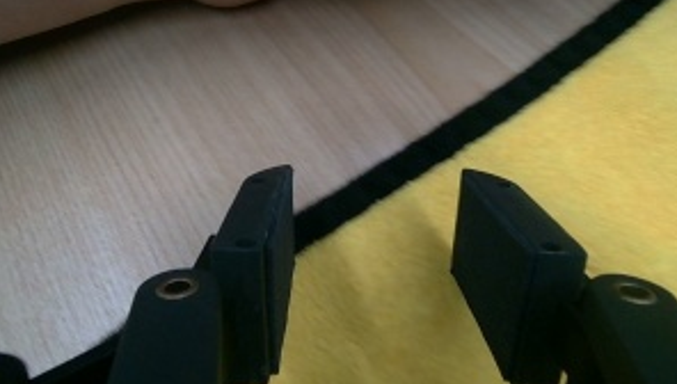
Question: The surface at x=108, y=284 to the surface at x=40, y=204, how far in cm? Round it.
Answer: About 3 centimetres apart.

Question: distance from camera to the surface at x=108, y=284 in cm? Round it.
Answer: I'd estimate 12 centimetres.

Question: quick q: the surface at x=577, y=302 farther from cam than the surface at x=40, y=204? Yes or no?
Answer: no

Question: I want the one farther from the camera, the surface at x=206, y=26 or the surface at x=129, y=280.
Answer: My answer is the surface at x=206, y=26.

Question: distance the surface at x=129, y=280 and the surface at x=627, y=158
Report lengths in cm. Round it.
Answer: approx 13 centimetres

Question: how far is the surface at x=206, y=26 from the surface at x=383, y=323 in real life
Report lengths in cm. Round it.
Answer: They're about 11 centimetres apart.

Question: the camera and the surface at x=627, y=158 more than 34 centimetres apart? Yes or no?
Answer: no

